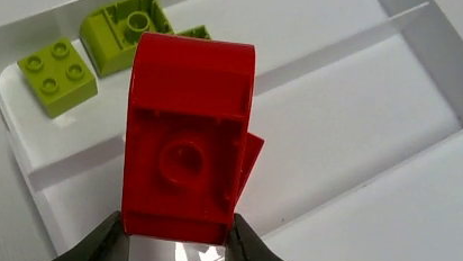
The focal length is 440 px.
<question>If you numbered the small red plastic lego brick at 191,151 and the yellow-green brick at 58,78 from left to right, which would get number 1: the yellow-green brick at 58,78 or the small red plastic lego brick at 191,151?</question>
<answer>the yellow-green brick</answer>
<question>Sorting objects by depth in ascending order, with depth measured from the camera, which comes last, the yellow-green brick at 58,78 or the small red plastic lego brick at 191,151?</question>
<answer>the yellow-green brick</answer>
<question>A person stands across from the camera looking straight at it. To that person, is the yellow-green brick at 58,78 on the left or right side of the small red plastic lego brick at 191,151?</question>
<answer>right</answer>
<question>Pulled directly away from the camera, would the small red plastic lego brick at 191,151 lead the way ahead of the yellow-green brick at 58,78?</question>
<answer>no</answer>
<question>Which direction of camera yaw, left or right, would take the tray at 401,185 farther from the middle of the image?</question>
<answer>left</answer>
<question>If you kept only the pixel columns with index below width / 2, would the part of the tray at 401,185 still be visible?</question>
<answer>no</answer>
